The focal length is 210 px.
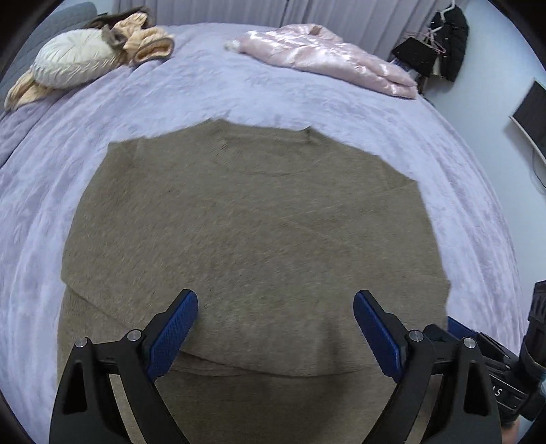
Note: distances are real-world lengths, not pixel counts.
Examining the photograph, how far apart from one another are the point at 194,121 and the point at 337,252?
25.1 cm

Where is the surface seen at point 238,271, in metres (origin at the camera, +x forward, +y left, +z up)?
(0.164, 0.029, -0.030)

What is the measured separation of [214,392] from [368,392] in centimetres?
12.6

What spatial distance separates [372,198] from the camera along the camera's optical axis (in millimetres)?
226

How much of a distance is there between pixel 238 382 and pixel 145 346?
9.3cm

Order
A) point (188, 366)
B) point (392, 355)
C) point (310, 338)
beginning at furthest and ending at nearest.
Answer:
point (310, 338)
point (188, 366)
point (392, 355)

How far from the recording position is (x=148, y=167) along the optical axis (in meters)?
0.196

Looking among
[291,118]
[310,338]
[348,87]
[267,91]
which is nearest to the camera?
[310,338]

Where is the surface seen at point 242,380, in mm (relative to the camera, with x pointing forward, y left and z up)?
(124, 23, -106)

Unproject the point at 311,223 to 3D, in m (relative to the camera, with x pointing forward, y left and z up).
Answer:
(0.198, -0.035, 0.009)

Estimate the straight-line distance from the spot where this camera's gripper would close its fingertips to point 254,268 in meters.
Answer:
0.041

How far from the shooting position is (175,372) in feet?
0.383

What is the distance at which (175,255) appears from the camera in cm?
16.1

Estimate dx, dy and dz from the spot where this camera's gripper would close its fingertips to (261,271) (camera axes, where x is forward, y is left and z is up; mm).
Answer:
(37, 10, 4)

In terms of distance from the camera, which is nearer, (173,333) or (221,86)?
(173,333)

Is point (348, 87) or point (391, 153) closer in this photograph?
point (391, 153)

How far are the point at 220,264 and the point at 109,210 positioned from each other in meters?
0.130

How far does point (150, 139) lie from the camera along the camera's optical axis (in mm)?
215

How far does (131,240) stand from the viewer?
0.514ft

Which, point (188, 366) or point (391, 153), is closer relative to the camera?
point (188, 366)

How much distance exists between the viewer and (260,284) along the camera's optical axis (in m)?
0.162

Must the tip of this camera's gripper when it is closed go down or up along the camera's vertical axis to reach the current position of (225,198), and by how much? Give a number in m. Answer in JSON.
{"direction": "up", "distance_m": 0.069}

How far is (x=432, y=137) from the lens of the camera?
0.386 metres

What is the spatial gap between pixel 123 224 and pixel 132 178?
58mm

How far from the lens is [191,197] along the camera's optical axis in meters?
0.190

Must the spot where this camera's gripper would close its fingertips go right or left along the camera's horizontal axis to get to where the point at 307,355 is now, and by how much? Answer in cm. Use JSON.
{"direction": "right", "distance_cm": 2.6}

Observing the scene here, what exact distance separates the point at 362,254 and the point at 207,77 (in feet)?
1.375
